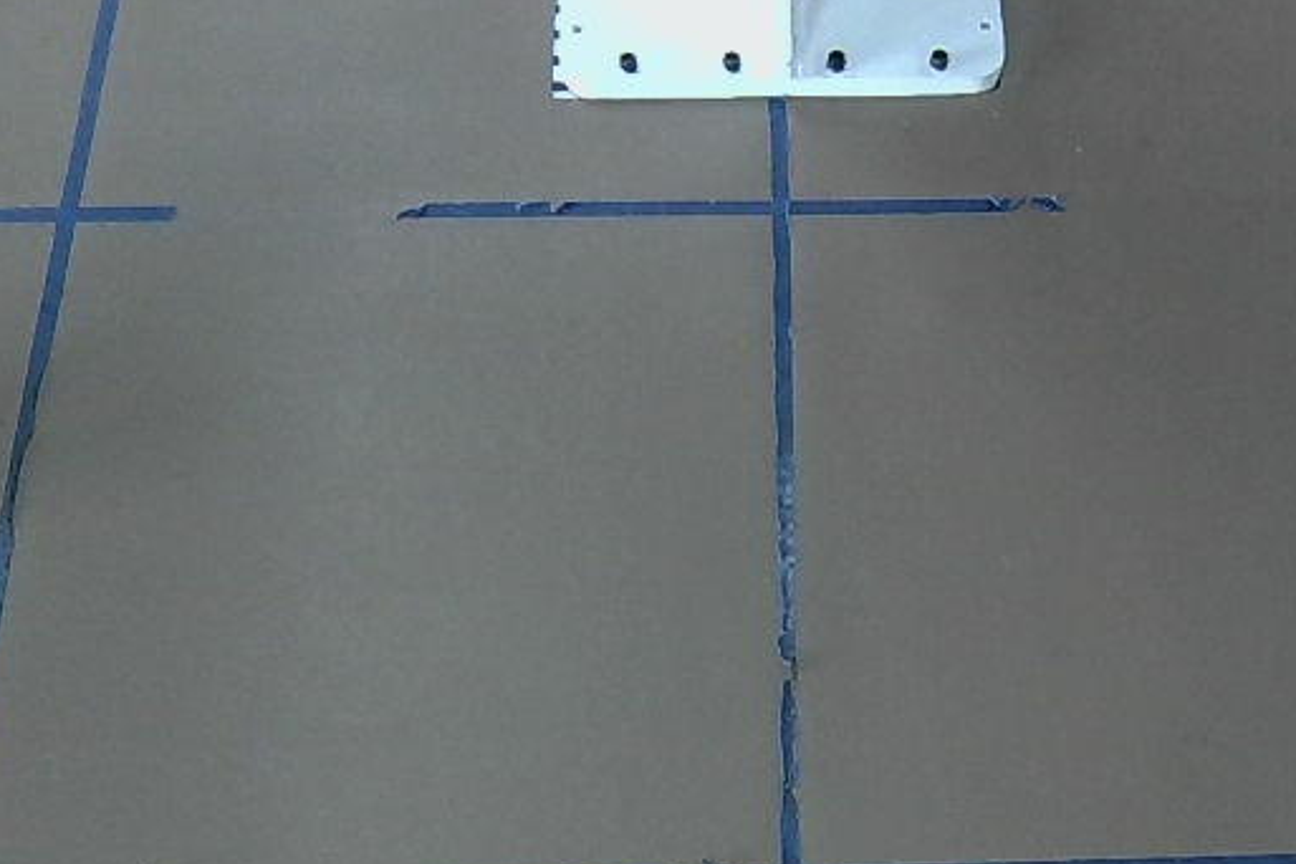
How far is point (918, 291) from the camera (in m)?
0.97
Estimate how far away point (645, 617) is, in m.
0.89
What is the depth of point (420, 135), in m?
1.01
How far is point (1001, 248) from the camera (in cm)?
99.1
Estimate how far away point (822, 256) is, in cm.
98.1
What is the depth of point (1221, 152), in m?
1.02
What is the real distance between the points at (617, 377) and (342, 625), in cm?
19.9
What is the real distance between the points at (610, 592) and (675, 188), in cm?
26.5
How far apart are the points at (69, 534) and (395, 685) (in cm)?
19.0
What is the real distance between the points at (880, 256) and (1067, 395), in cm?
13.4
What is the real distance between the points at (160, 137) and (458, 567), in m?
0.34
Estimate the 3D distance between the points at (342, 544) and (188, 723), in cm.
11.8
